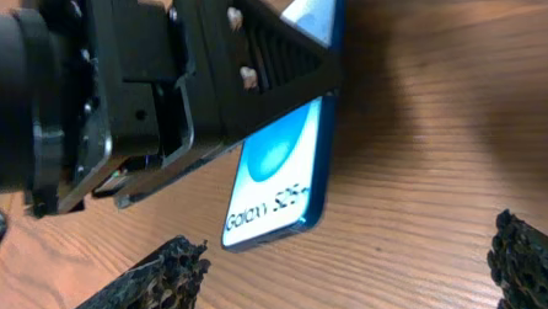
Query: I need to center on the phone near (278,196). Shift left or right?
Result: Left, judging by the image.
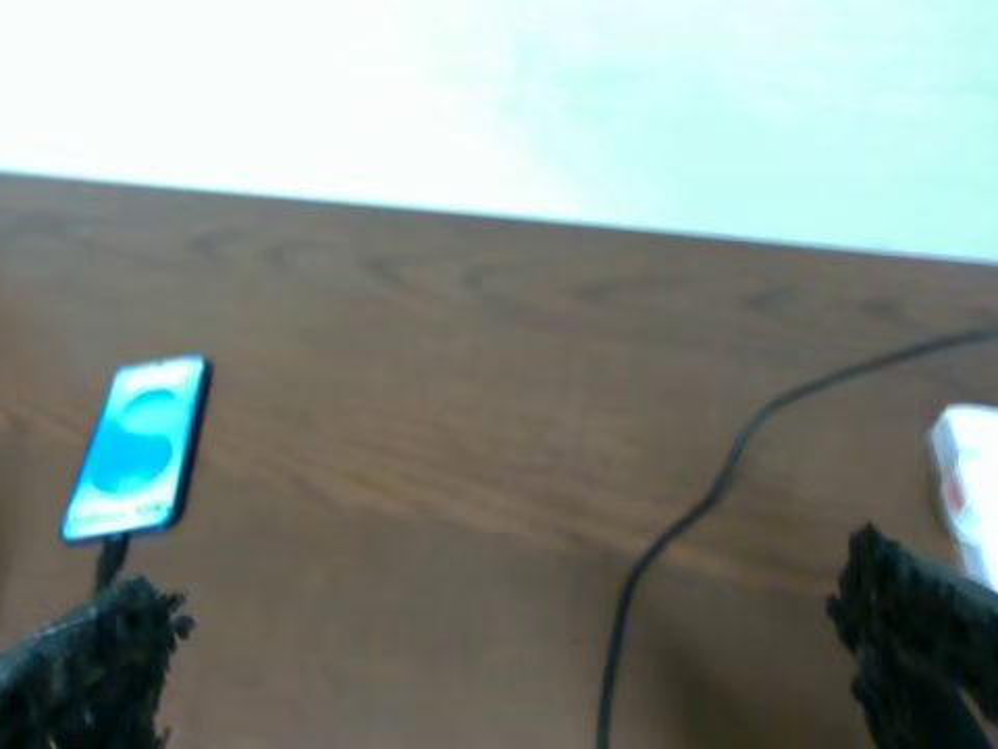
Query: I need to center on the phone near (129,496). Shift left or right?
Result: Left, judging by the image.
